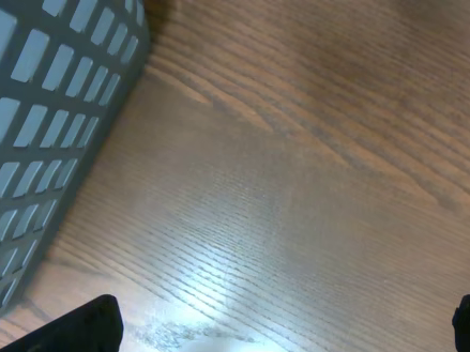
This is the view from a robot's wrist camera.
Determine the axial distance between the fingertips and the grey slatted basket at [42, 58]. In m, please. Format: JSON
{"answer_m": 0.118}
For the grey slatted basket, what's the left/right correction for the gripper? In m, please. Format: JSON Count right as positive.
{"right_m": -0.123}
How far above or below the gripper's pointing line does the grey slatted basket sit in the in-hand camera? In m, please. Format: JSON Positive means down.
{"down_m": -0.057}
